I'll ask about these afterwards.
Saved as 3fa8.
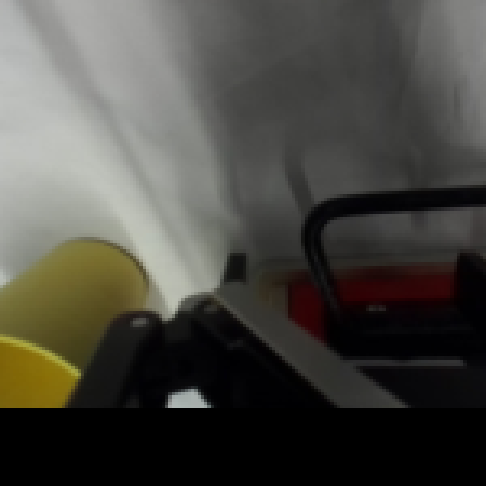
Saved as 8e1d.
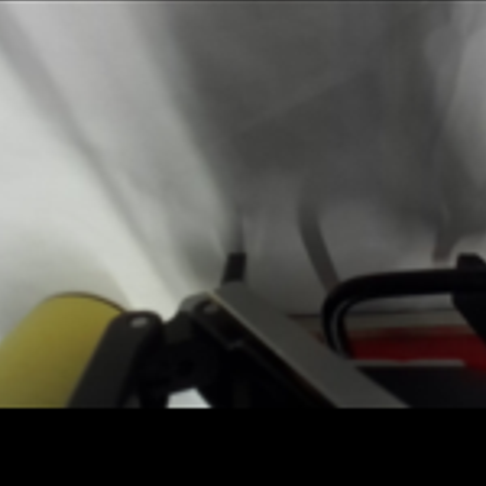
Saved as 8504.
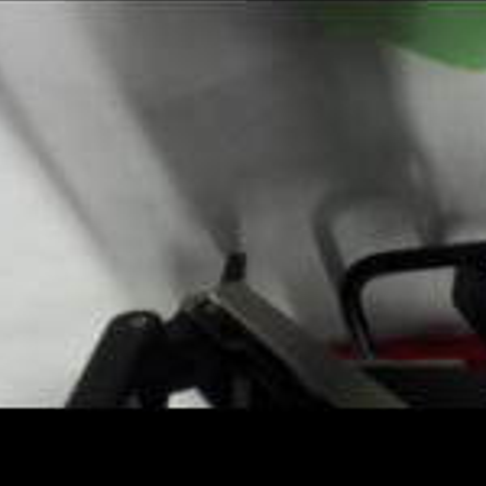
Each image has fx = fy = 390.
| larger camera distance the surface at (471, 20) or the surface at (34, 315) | The surface at (34, 315). |
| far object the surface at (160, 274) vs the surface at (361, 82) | The surface at (160, 274). |
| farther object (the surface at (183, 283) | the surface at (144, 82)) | The surface at (183, 283). |
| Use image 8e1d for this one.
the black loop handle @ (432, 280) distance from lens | 122 mm. |
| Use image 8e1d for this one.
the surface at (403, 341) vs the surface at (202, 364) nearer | The surface at (202, 364). |
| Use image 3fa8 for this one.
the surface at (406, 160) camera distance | 180 mm. |
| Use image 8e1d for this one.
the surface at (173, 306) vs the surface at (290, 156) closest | The surface at (290, 156). |
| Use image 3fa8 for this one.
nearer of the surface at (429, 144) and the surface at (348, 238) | The surface at (429, 144). |
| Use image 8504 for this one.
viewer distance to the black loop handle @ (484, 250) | 132 mm. |
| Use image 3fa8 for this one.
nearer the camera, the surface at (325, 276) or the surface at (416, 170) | The surface at (325, 276). |
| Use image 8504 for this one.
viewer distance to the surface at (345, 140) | 151 mm. |
